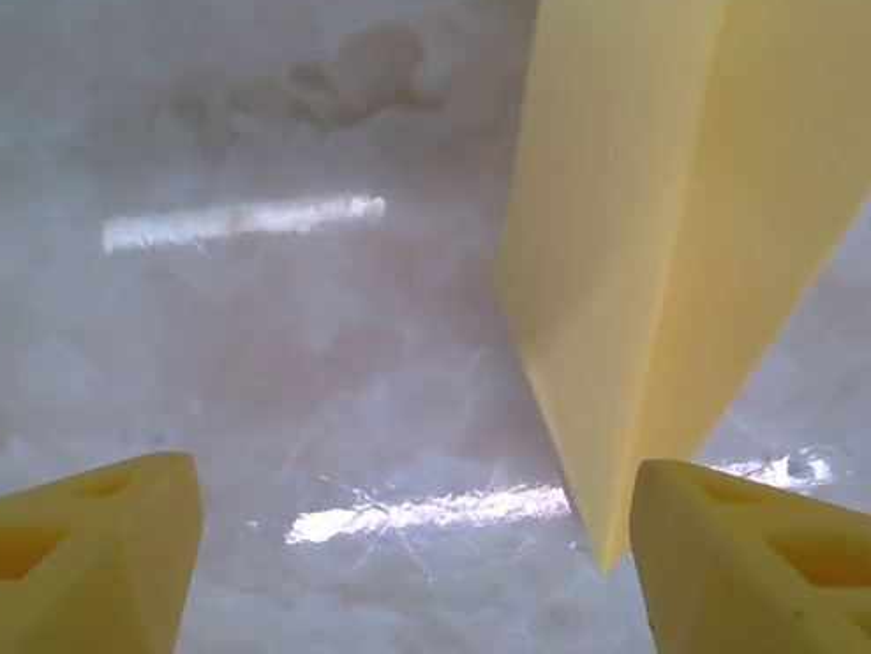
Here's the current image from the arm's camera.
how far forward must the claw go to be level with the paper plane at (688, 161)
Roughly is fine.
13 centimeters.
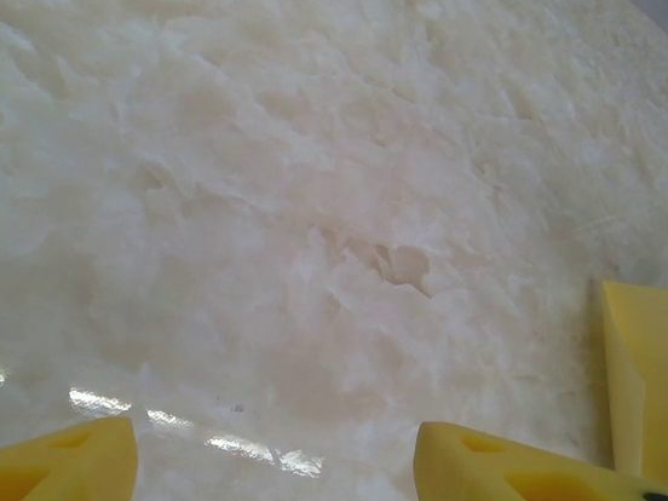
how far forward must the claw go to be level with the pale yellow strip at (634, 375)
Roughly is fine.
16 centimeters.
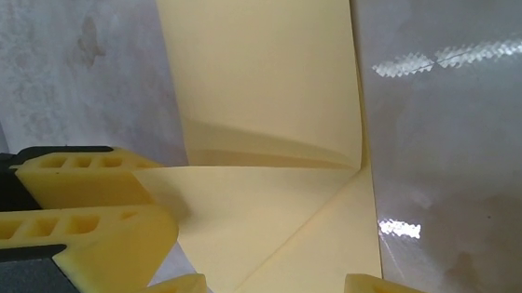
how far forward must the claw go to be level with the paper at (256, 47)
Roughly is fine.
6 centimeters.
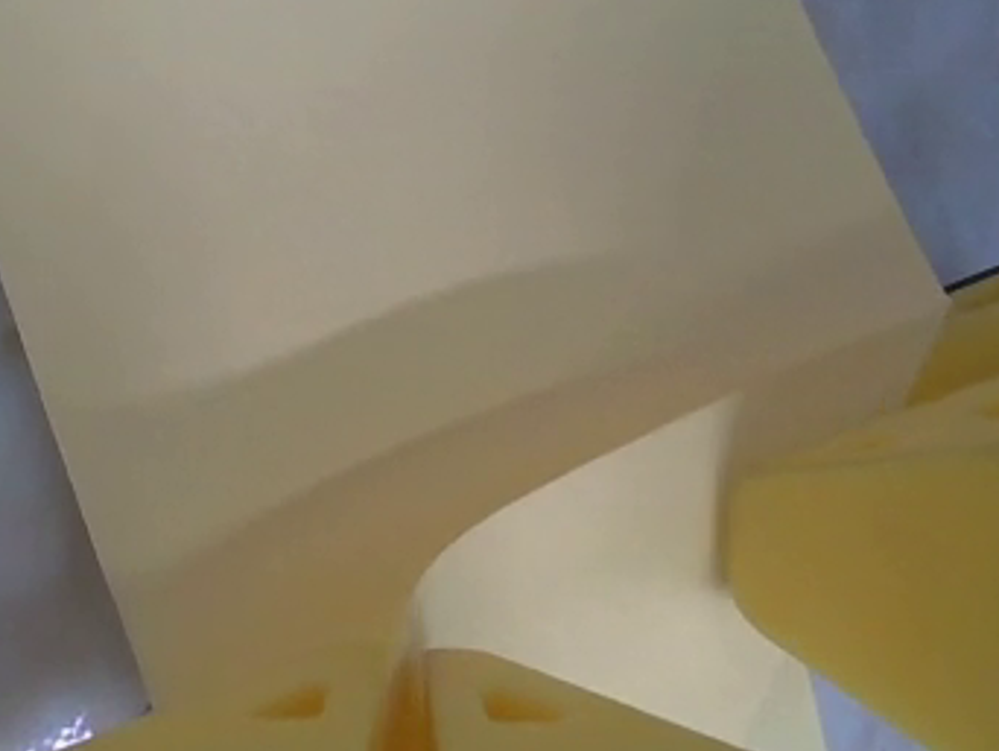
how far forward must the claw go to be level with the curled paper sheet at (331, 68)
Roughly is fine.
5 centimeters.
